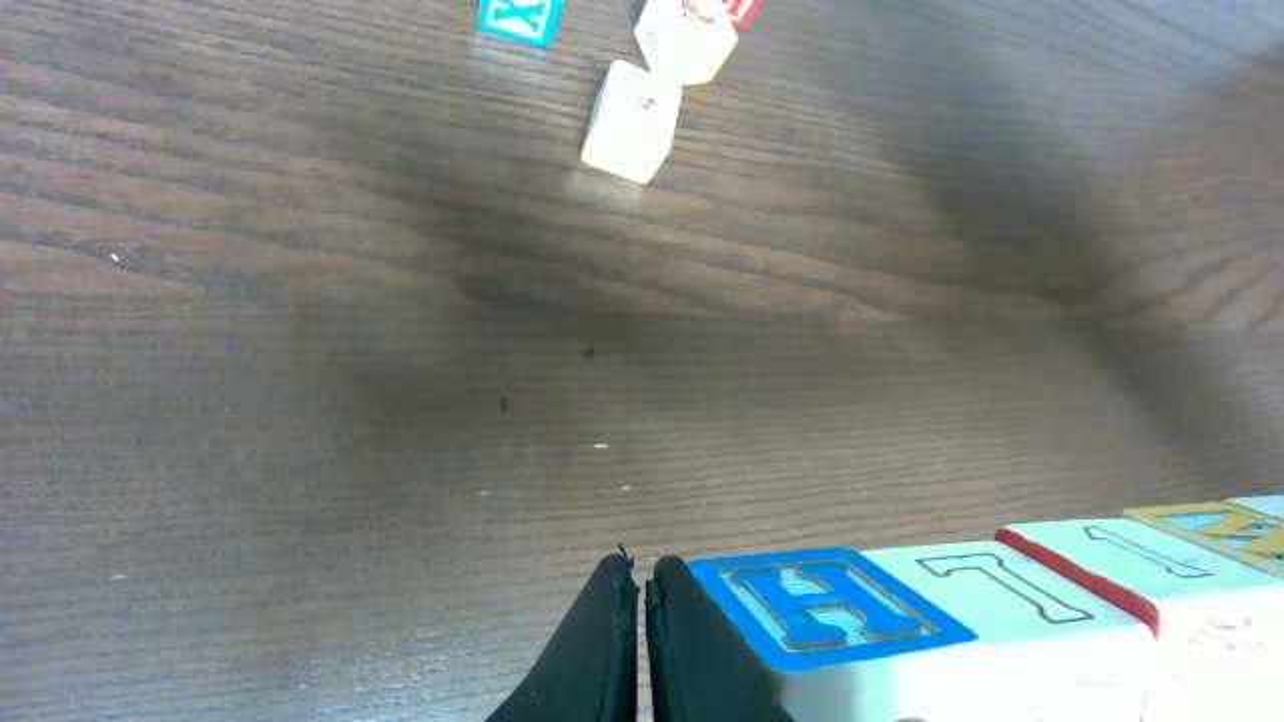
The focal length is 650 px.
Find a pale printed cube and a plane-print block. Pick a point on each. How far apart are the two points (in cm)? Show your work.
Pale printed cube: pixel (638, 97), depth ≈ 24.7 cm
Plane-print block: pixel (1200, 598), depth ≈ 9.9 cm
Offset in the image plane ≈ 16.3 cm
Depth offset = 24.7 − 9.9 = 14.8 cm
Straight-line distance = √(offset in the image plane² + depth offset²) = √(16.3² + 14.8²) = 22.0 cm
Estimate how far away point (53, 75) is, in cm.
20.5
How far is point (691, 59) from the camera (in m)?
0.282
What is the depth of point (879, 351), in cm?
29.5
